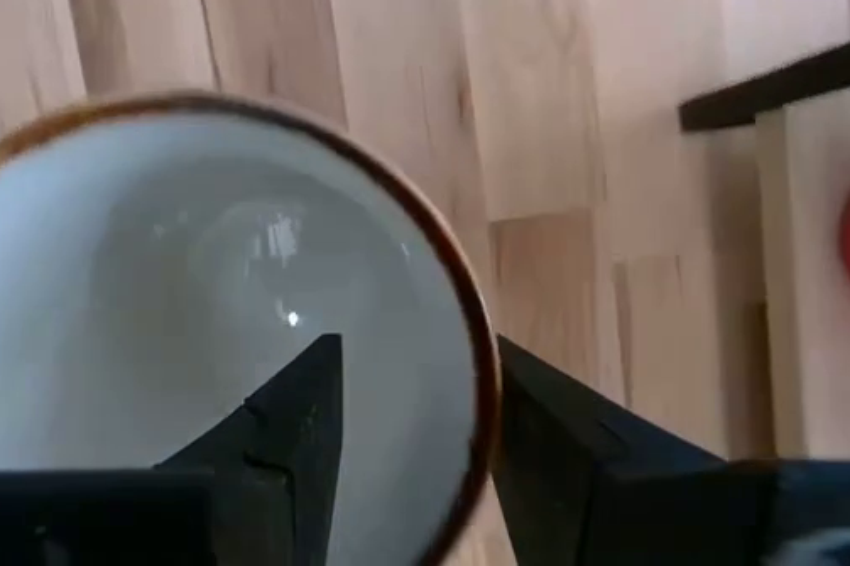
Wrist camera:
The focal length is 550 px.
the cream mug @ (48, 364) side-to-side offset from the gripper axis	7.2 cm left.
